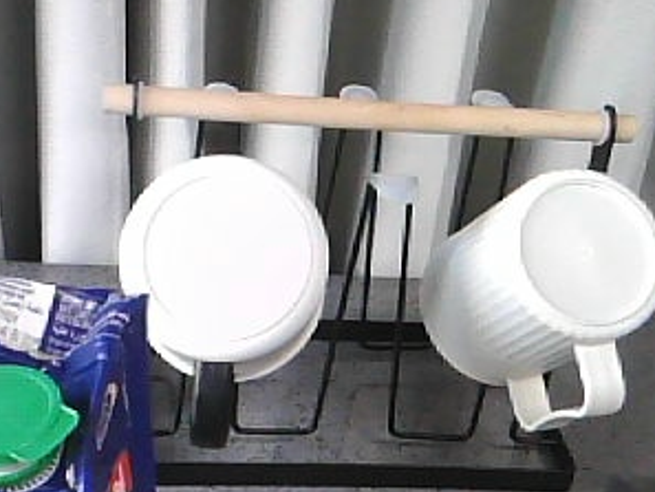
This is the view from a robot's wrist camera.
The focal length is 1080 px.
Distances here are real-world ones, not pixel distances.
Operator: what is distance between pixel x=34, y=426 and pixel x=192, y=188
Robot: Approximately 19.8 cm
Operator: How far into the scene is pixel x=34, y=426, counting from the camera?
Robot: Approximately 25.3 cm
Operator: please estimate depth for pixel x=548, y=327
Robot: Approximately 44.3 cm
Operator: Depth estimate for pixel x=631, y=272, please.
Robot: Approximately 45.3 cm
